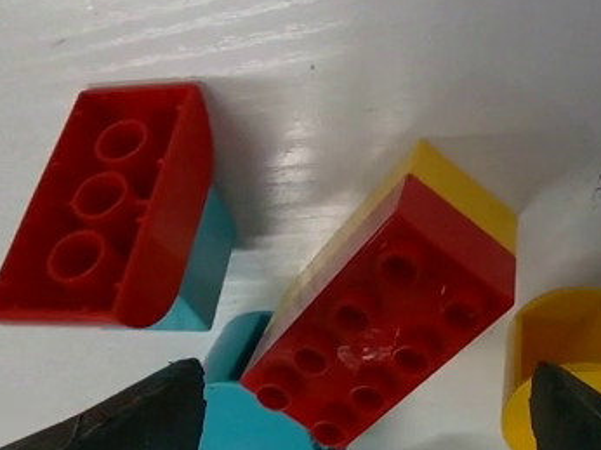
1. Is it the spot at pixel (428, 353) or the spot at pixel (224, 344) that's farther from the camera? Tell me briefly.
The spot at pixel (224, 344).
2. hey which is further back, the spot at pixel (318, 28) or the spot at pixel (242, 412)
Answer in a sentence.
It's the spot at pixel (242, 412).
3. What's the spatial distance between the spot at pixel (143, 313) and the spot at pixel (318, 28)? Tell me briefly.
Somewhere around 7 cm.
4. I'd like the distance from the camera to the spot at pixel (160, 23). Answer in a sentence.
I'd say 17 cm.
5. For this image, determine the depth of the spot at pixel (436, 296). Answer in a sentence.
It's roughly 14 cm from the lens.
